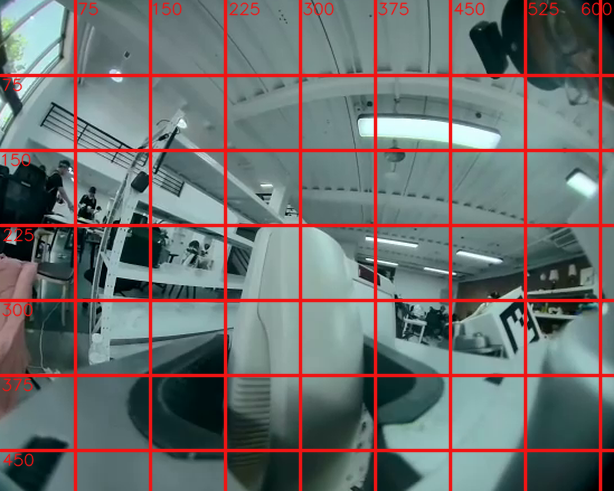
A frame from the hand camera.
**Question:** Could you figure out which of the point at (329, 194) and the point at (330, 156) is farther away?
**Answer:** the point at (329, 194)

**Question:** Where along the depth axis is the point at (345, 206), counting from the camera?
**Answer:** 357 centimeters

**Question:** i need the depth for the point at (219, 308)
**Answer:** 178 centimeters

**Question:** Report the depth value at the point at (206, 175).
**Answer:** 122 centimeters

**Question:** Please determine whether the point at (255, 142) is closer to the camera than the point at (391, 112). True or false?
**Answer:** false

